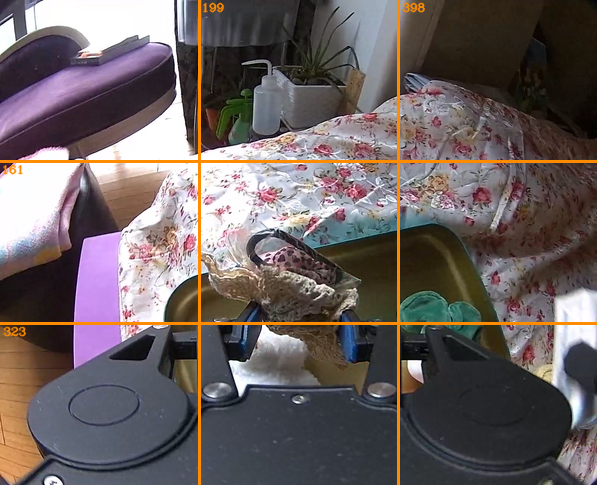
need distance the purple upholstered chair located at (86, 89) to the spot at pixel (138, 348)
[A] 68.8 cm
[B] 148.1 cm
A
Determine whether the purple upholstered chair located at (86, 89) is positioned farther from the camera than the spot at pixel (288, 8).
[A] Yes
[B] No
B
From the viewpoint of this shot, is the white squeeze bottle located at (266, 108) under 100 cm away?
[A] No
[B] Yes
B
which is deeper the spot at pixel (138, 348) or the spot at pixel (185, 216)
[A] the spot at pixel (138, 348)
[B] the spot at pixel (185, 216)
B
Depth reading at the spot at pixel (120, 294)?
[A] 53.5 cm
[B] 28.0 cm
B
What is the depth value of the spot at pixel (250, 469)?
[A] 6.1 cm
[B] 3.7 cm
B
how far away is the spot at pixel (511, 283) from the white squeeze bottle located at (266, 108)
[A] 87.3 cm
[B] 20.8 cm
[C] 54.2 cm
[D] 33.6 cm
C
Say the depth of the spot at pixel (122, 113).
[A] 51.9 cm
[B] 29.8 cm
A
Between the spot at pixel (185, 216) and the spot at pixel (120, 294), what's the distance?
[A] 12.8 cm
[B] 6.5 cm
A
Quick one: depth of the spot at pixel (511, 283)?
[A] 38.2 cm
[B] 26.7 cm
B
